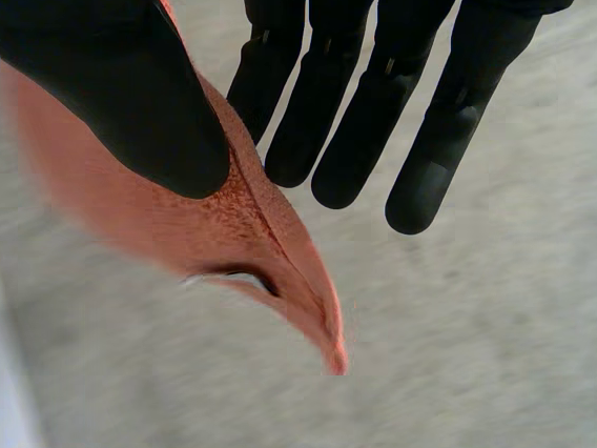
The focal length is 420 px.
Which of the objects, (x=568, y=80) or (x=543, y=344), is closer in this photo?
(x=543, y=344)

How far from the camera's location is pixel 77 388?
21.55 inches

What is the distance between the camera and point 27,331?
0.56 meters

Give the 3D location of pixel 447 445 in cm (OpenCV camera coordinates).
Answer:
(18.9, 28.2, 53.3)

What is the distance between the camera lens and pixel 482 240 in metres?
0.60

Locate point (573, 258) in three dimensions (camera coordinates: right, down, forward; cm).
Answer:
(39.2, 4.9, 60.1)

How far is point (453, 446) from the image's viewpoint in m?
0.53

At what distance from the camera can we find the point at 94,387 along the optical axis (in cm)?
54.7

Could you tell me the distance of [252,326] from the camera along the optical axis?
1.837 ft

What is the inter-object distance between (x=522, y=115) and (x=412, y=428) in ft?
1.62

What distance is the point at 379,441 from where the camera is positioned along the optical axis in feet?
1.74

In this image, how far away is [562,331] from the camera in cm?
57.6

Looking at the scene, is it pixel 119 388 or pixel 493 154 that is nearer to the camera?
pixel 119 388

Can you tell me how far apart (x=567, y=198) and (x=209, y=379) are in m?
0.57

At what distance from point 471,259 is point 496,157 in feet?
0.55

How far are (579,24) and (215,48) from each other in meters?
0.60

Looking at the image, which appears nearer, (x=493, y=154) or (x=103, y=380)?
(x=103, y=380)

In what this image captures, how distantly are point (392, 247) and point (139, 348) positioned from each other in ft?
1.24

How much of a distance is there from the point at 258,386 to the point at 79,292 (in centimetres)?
28.4

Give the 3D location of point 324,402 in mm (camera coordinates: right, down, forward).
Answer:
(33, 233, 544)

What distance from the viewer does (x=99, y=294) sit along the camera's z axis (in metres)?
0.57
